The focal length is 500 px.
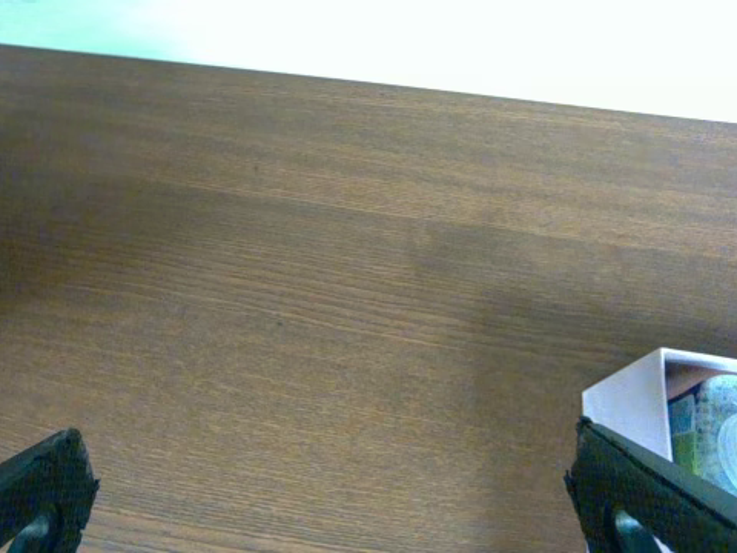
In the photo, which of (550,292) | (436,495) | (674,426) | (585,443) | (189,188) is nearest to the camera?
(585,443)

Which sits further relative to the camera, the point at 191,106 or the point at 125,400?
the point at 191,106

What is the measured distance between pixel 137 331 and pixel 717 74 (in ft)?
1.673

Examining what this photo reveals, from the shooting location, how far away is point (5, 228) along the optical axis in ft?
1.285

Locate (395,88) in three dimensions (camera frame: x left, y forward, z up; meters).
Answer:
(-0.025, 0.477, 0.179)

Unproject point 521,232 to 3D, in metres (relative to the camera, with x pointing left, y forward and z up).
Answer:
(-0.121, 0.406, 0.035)

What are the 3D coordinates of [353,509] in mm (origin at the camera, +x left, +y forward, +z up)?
(9, 307, -144)

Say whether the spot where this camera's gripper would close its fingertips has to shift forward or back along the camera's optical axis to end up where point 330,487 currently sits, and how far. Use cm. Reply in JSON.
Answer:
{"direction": "forward", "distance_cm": 21.7}

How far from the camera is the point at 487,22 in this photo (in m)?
0.414

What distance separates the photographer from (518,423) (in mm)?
336

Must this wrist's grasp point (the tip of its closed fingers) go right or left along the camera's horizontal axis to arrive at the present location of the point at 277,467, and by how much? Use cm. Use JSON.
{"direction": "left", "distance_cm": 5.2}

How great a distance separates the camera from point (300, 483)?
312 millimetres

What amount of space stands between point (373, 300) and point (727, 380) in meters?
0.212

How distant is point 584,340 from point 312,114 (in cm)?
29.9

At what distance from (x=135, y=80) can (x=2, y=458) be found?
35.4 cm

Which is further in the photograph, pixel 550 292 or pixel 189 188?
pixel 189 188

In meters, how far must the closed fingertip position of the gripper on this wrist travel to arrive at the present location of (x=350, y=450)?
0.241

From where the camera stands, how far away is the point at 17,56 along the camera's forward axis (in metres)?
0.488

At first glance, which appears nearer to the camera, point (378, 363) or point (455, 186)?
point (378, 363)

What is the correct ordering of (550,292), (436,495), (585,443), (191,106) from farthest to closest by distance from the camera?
1. (191,106)
2. (550,292)
3. (436,495)
4. (585,443)

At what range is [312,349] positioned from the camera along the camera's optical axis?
0.354m

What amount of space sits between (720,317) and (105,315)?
17.86 inches

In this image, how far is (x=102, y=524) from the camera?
0.295 meters

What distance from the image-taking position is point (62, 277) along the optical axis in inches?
14.67

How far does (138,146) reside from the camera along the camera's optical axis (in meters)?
0.436

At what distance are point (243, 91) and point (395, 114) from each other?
5.82 inches

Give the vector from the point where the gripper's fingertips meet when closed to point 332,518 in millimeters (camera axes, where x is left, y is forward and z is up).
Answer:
(15, 209, -115)
